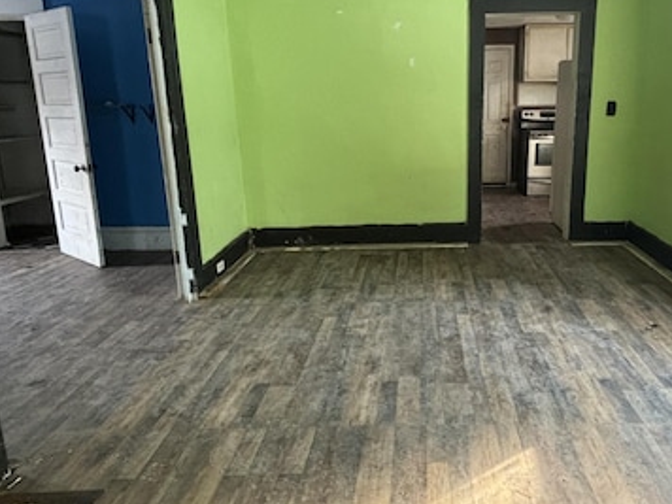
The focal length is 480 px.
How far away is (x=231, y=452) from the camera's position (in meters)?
2.05

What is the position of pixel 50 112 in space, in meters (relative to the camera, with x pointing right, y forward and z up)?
(-2.27, 4.25, 1.18)

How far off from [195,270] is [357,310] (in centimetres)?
118

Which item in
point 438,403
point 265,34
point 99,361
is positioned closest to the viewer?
point 438,403

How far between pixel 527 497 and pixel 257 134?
134 inches

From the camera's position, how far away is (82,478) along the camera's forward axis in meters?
2.03

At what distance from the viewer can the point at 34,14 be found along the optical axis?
4076 millimetres

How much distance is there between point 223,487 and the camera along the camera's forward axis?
6.18 feet

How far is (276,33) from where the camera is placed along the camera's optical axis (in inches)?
153

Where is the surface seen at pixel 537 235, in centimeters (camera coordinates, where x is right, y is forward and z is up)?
(194, 432, 17)

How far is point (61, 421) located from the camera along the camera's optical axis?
237 centimetres

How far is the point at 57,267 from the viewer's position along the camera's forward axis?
443 cm

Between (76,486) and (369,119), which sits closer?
(76,486)

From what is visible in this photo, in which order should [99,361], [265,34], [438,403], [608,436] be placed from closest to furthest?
[608,436], [438,403], [99,361], [265,34]

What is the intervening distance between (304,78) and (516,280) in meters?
2.37

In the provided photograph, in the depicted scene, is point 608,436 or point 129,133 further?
point 129,133

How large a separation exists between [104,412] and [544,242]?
3406 mm

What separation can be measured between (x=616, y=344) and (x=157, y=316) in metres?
2.74

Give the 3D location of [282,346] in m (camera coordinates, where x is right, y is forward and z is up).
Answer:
(-0.26, 2.79, -0.49)

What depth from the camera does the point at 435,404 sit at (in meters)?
2.16

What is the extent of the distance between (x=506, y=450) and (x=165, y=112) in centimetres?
273

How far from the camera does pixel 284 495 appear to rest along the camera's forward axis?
5.95 feet

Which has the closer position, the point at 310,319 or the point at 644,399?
the point at 644,399
